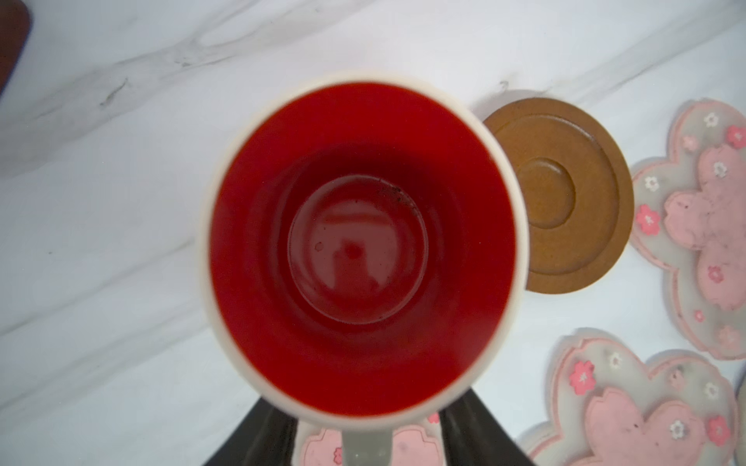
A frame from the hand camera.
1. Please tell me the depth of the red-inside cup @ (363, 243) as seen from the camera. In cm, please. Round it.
Approx. 14 cm.
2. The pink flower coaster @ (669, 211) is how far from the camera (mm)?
Approx. 168 mm.
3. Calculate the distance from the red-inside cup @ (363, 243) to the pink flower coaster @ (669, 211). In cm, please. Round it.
Approx. 20 cm.
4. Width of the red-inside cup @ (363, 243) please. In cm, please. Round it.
Approx. 8 cm.
